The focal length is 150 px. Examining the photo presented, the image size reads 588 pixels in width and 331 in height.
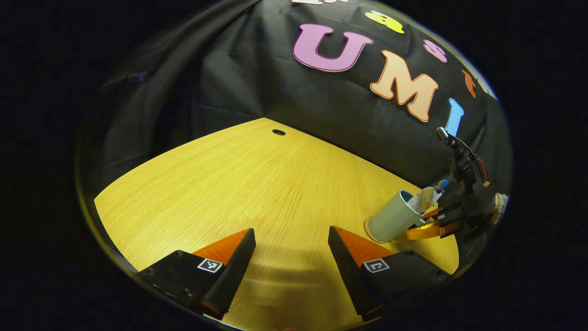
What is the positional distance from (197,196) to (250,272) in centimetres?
16.1

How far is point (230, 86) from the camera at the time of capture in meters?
0.52

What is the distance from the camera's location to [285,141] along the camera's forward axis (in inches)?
20.70

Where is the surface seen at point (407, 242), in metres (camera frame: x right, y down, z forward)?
(0.289, 0.208, 0.245)

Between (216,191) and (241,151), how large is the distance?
0.575 feet

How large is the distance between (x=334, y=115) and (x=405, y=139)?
0.37m

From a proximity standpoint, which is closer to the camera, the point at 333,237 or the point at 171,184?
the point at 333,237

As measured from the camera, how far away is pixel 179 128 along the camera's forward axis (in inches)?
21.75

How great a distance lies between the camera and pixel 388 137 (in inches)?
22.12

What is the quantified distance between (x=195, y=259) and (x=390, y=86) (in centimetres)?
75.9

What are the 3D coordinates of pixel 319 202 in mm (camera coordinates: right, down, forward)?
(54, 79, 303)

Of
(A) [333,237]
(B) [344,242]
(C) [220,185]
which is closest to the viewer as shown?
(B) [344,242]

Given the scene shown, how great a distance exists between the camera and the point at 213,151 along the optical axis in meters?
0.33

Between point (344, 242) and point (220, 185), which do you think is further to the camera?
point (220, 185)

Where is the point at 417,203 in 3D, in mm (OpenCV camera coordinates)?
(211, 65, 180)

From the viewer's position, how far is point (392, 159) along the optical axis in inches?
24.04

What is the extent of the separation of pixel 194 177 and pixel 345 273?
29.0 cm

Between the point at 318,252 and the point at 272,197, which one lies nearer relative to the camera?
the point at 318,252

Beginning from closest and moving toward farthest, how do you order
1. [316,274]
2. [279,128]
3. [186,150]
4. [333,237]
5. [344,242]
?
[344,242], [333,237], [316,274], [186,150], [279,128]

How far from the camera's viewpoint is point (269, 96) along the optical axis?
592 millimetres

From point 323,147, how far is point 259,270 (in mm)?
547

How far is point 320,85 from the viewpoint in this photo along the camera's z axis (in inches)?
20.33

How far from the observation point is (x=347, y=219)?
10.99 inches
